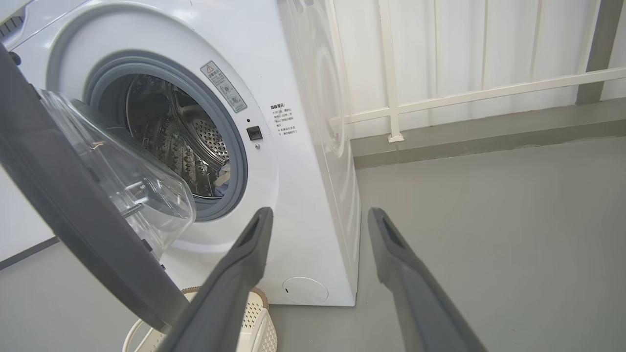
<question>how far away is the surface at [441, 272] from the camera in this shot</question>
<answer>56 cm</answer>
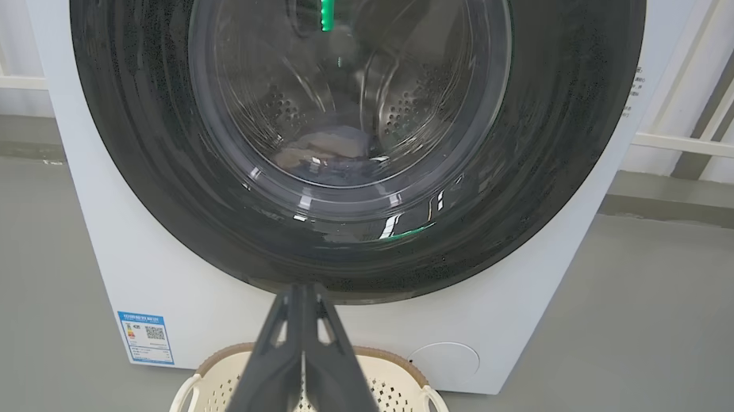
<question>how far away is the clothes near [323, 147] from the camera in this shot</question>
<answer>42 cm</answer>
